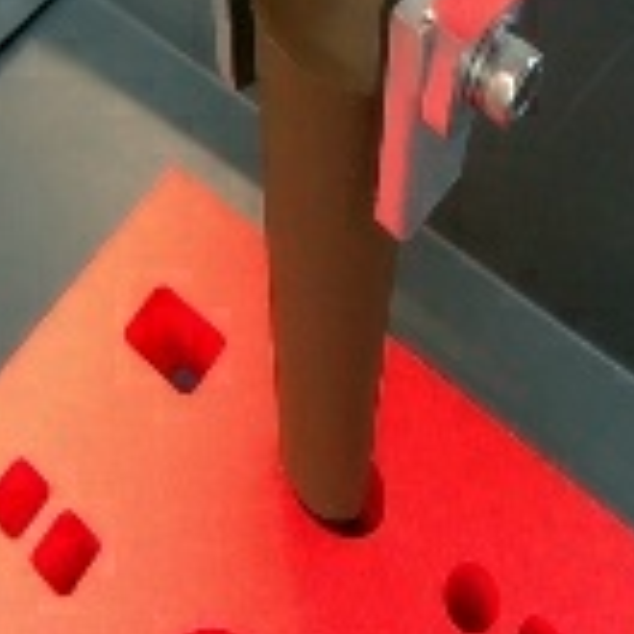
How much more depth does the surface at (564,314) have than the surface at (98,405), in centimetres? Round it. -> 7 centimeters
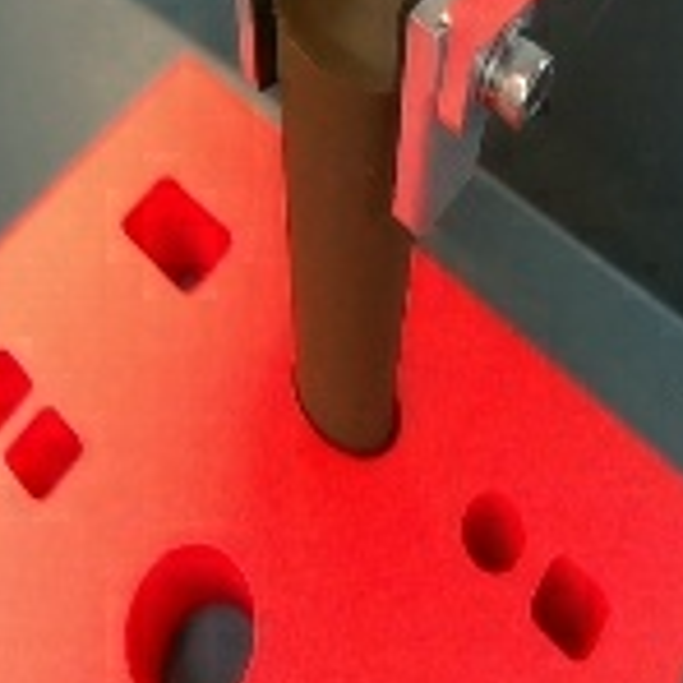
How much more depth does the surface at (177,140) have than the surface at (334,76), in centimetres? Round it. -> 14 centimeters
